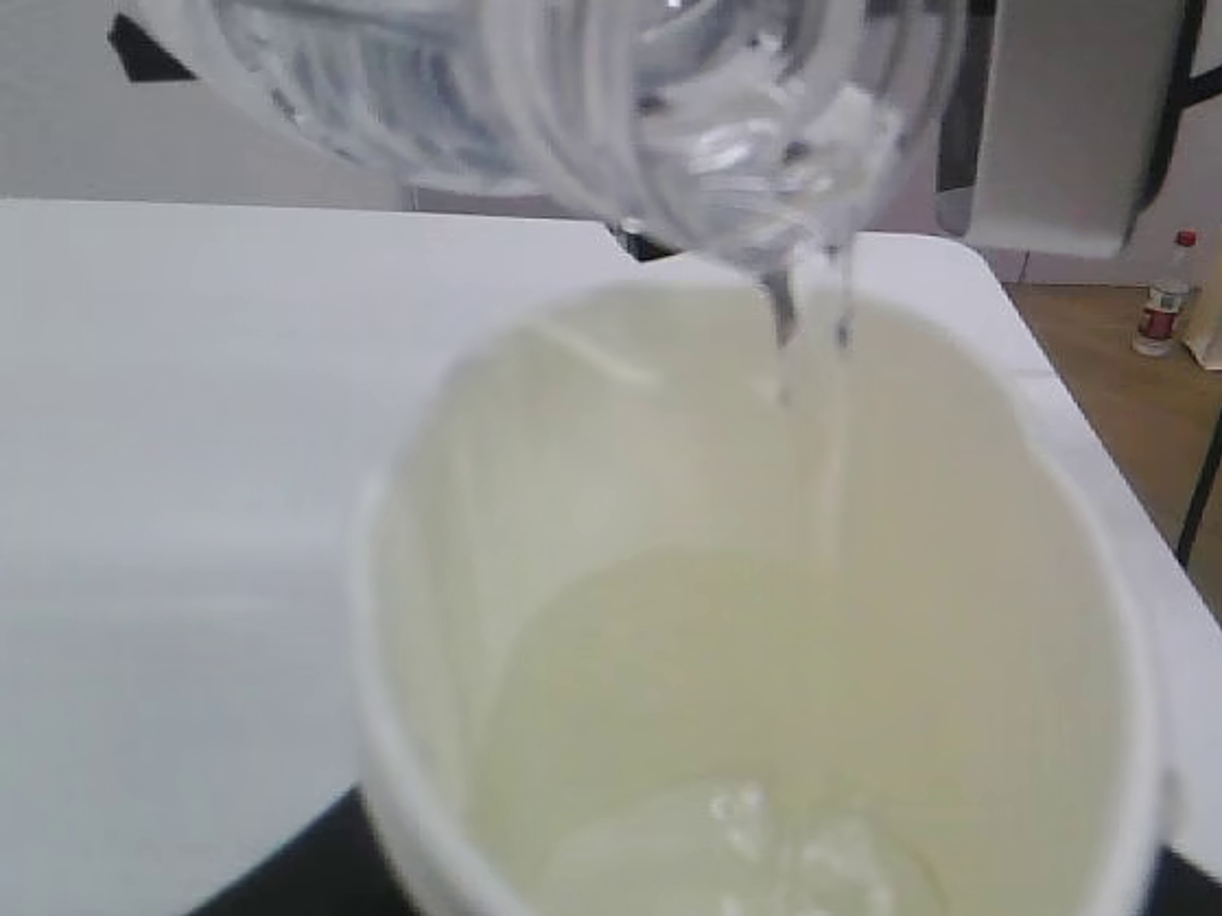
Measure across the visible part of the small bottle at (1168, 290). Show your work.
True size ≈ 21.8 cm
Opposite edges: (1148, 355), (1188, 230)
Size in the image = √((1188 − 1148)² + (355 − 230)²) = 131 px
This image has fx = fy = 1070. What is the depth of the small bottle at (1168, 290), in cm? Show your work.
Depth = focal length × true size / size in the image = 1070 × 21.8 / 131 = 178.1 cm
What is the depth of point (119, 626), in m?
0.266
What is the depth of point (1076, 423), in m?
0.378
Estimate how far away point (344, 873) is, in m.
0.077
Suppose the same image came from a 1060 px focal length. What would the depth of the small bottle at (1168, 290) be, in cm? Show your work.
Depth = focal length × true size / size in the image = 1060 × 21.8 / 131 = 176.4 cm
